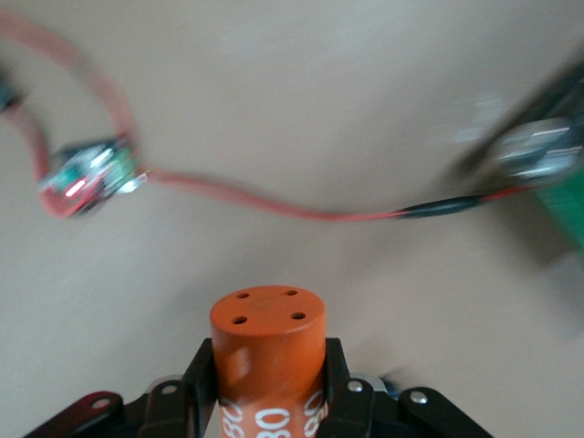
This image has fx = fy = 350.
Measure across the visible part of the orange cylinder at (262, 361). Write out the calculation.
Physical size ≈ 4.0 cm
Edge pixels: (214, 361), (323, 361)
Size in the image = 323 − 214 = 109 px
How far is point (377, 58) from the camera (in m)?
0.229
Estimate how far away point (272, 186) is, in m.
0.254
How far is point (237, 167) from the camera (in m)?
0.250
